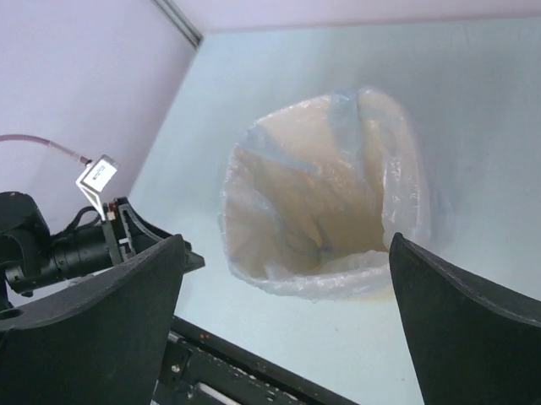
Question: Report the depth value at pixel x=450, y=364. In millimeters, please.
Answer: About 91 mm.

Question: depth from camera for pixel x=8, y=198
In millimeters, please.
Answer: About 384 mm.

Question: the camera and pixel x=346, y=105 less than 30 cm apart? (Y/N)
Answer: N.

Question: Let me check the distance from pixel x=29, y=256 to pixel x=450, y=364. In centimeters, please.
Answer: About 42.4 cm.

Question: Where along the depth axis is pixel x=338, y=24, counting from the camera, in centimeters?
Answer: About 81.1 cm.

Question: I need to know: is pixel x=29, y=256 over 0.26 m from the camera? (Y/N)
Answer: Y.

